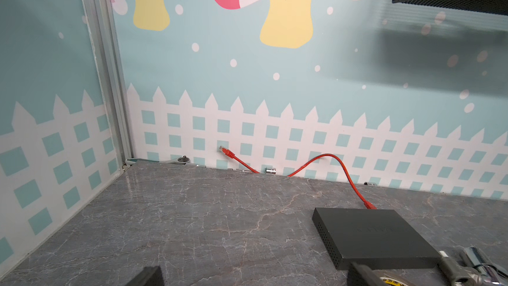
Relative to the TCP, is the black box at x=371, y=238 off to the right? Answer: Yes
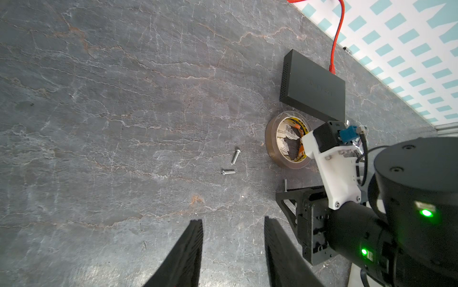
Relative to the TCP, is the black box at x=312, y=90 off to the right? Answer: Yes
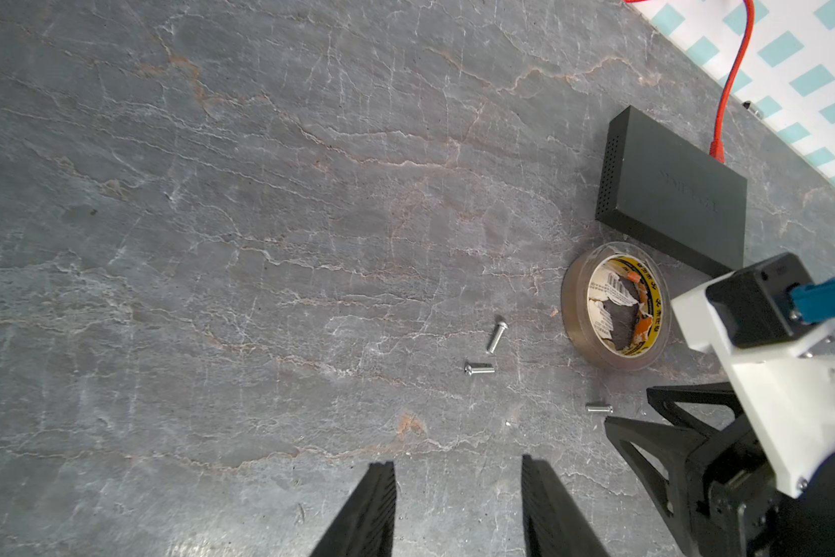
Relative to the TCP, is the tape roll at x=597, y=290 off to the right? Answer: Yes
